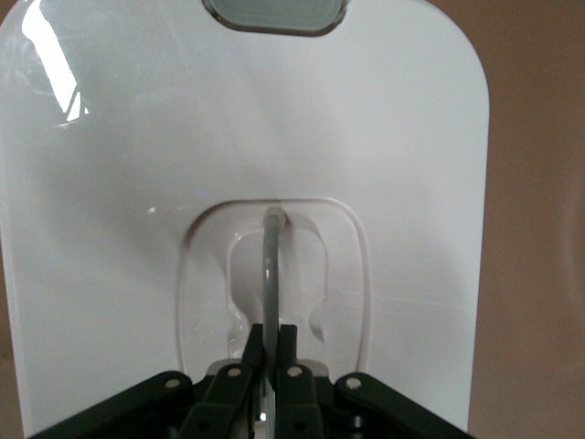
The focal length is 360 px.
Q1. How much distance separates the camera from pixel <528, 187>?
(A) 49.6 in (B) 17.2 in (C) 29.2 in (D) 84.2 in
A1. (B) 17.2 in

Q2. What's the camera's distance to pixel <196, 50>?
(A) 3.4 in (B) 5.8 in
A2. (B) 5.8 in

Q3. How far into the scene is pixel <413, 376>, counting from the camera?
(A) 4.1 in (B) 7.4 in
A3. (B) 7.4 in

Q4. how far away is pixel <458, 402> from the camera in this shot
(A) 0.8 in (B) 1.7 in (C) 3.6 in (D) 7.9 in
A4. (D) 7.9 in

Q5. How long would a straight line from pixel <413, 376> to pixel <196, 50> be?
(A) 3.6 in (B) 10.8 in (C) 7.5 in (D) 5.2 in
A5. (C) 7.5 in

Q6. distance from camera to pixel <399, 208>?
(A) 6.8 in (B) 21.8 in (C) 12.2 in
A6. (A) 6.8 in

